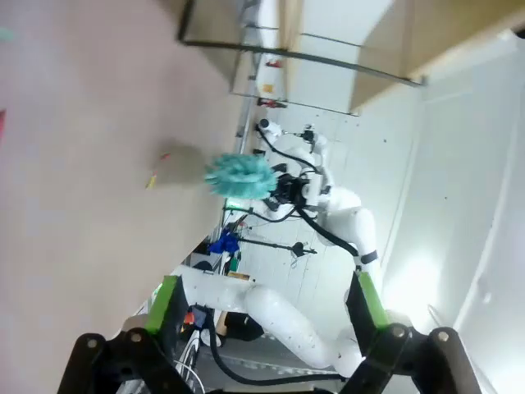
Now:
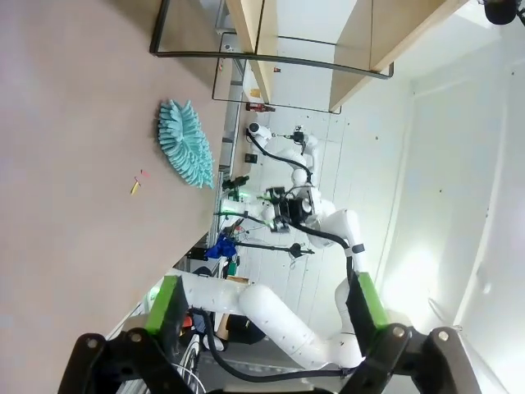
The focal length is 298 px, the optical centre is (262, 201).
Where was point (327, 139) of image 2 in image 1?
[336, 139]
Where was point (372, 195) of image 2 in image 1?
[376, 198]
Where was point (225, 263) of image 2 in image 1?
[228, 258]
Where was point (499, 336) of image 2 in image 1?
[496, 347]
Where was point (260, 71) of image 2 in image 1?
[287, 66]
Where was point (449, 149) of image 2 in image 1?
[457, 158]
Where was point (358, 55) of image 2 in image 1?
[389, 60]
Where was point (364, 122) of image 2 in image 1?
[374, 125]
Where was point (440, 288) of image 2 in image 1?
[439, 296]
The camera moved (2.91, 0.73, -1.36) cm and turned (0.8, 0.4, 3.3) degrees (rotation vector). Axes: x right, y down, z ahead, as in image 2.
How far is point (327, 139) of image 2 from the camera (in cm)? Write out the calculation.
Match in image 1: (336, 139)
Lens distortion: small
Without the rotation = (336, 139) rotated by (-0.8, -0.4, -3.3) degrees = (330, 139)
Shift in x = 330 - 327 = 3 px, too small to triangulate
Estimated depth: about 317.0 cm
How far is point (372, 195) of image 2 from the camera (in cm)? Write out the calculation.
Match in image 1: (376, 198)
Lens distortion: too large to triangulate
Estimated depth: about 323.4 cm
